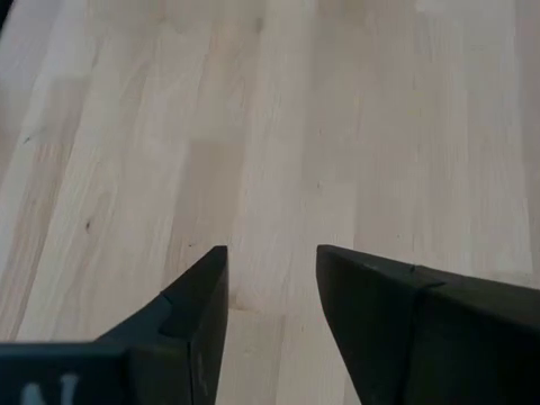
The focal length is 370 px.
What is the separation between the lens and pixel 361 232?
294mm

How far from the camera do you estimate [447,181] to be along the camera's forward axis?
0.31 meters

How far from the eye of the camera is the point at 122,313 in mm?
261

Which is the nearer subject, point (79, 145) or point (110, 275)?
point (110, 275)

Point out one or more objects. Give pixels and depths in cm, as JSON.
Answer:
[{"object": "bare counter", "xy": [358, 135], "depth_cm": 31.7}]

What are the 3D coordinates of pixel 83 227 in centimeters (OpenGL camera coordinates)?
(-14.5, -2.0, -27.5)

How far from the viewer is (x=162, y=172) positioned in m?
0.29

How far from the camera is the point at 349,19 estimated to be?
349 millimetres

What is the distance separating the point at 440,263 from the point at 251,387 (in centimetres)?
17.1

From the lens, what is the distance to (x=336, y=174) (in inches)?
12.03

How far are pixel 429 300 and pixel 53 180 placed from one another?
30.0 centimetres

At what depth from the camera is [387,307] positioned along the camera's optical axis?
74 mm

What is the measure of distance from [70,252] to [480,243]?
12.65 inches

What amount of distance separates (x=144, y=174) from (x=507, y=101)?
323mm

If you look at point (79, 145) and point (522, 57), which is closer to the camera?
point (79, 145)

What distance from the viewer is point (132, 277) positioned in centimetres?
26.8

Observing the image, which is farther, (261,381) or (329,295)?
(261,381)

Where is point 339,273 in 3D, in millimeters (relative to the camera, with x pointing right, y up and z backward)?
(18, -19, -97)
